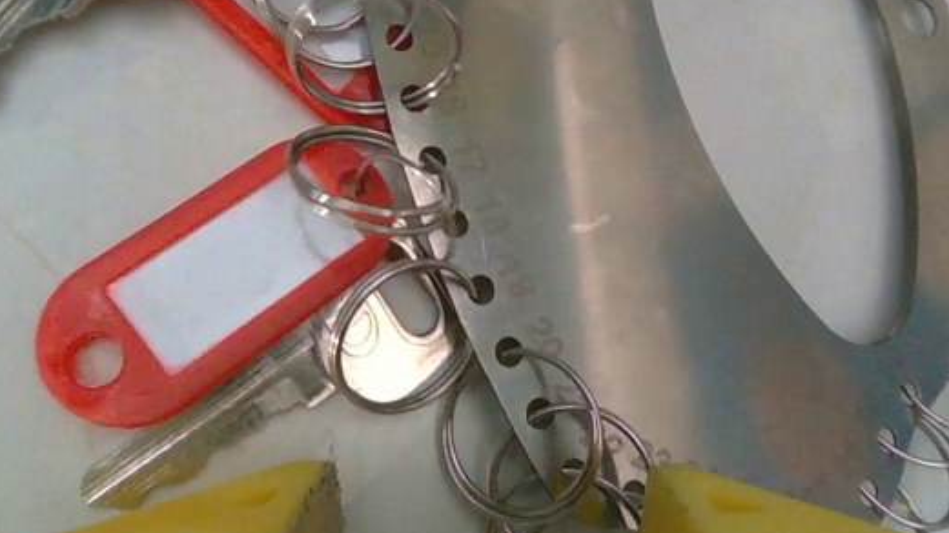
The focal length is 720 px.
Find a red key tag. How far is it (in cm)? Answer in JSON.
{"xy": [195, 295], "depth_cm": 9.3}
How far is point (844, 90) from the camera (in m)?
0.138
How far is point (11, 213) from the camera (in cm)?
8.9
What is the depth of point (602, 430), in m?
0.104
